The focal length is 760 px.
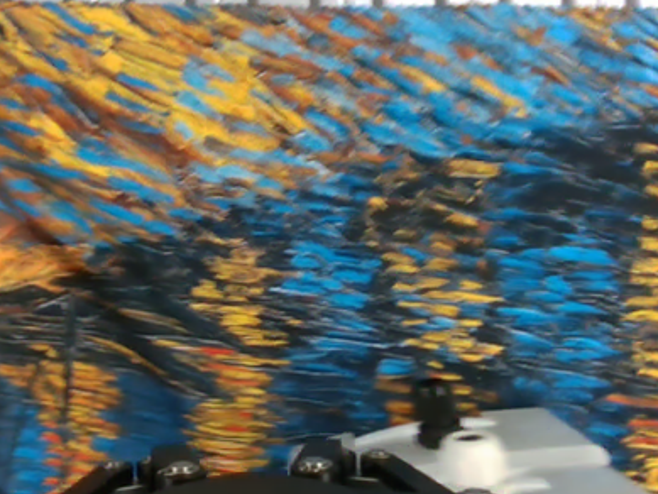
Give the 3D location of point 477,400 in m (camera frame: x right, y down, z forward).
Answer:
(0.098, 0.101, 0.518)

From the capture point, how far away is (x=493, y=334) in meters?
0.518

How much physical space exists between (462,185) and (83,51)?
0.266 meters

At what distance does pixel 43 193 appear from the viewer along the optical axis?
478mm

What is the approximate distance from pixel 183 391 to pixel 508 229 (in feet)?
0.787

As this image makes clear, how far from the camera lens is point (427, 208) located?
51.4 centimetres

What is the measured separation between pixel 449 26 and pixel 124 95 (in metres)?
0.218

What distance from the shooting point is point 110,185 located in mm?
499

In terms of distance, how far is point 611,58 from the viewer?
51.9cm

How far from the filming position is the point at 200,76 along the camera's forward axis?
0.502m

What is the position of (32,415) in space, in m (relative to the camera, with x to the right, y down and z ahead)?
(-0.199, 0.113, 0.497)

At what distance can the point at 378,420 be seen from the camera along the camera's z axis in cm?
51.3

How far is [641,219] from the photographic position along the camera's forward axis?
522 mm

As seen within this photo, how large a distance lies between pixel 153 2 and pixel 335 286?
225 mm

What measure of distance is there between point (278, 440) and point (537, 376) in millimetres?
176

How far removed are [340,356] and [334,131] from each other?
0.491ft

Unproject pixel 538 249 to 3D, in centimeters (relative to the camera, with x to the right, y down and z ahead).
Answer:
(13.7, 0.2, 51.8)

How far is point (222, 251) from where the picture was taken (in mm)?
505
